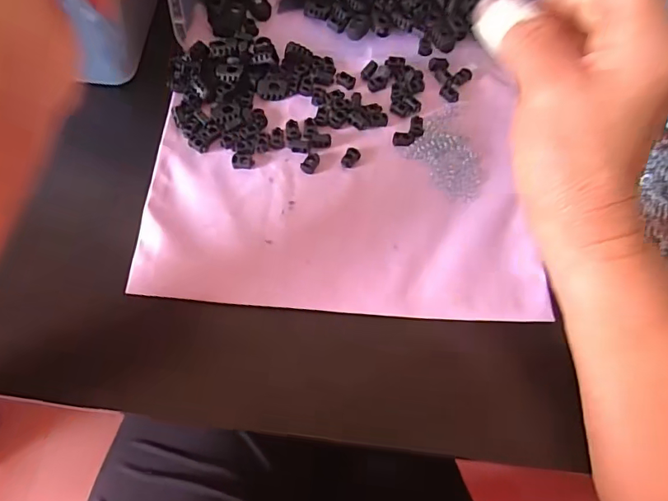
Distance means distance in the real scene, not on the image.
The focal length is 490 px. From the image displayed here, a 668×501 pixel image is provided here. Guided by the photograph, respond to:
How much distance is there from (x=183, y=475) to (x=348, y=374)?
5.80 inches

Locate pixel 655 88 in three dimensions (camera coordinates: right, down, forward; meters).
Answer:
(0.122, -0.062, 0.194)

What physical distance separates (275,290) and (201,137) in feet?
0.42

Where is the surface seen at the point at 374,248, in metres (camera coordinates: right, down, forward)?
(0.026, -0.001, 0.325)

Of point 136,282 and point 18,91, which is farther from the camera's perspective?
point 136,282

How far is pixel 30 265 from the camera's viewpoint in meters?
0.29

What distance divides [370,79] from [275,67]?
7.3 centimetres

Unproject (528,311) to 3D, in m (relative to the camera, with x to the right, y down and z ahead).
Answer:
(0.120, 0.038, 0.310)

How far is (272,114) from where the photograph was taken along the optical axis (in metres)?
0.36

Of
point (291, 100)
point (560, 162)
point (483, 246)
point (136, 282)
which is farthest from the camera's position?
point (291, 100)

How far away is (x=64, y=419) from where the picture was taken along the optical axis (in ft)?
3.22

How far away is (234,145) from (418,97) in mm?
145

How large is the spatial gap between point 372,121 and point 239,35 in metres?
0.12

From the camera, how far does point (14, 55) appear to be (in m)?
0.17

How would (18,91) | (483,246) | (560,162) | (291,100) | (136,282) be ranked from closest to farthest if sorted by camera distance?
(18,91) → (560,162) → (136,282) → (483,246) → (291,100)

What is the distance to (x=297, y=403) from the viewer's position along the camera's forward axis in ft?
1.26

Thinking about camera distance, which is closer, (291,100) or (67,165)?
(67,165)

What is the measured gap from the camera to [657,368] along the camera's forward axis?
0.749 feet

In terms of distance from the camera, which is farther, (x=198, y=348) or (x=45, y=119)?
(x=198, y=348)

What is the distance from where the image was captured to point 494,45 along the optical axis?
0.24 m

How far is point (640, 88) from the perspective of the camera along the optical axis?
0.19 m

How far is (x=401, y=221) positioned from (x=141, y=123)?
0.21 metres

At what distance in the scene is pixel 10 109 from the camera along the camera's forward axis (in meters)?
0.17
